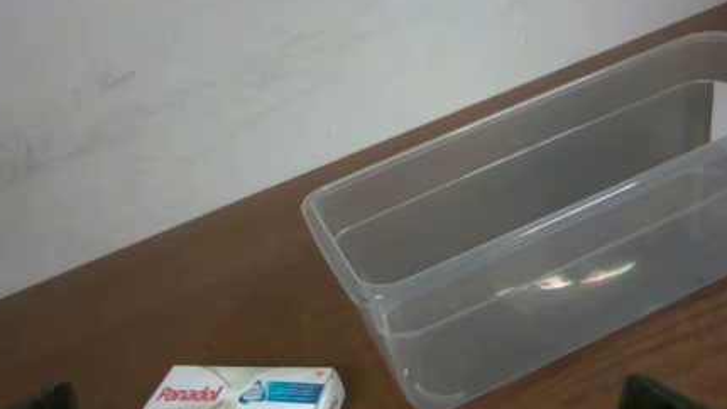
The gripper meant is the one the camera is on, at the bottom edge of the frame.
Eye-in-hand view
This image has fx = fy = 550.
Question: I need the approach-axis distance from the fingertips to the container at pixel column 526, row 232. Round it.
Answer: Roughly 6in ahead of the tips.

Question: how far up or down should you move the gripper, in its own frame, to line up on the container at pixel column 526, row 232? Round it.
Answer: It's 2in down in the gripper's frame.

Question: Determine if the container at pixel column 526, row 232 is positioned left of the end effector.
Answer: No

